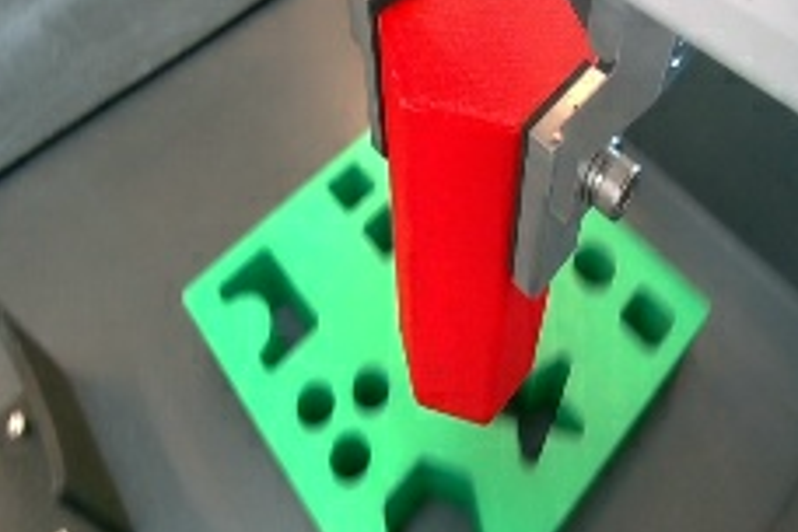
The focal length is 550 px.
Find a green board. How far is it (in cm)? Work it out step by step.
Position in the image: (610, 369)
Edges: (227, 253), (575, 500)
Apparent size = sqrt((575 - 227)^2 + (500 - 253)^2) = 427 px
True size: about 23.7 cm
Depth = focal length * true size / apparent size = 550 * 23.7 / 427 = 30.5 cm
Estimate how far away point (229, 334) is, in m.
0.32
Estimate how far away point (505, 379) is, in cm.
16.8
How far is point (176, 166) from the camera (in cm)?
44.7
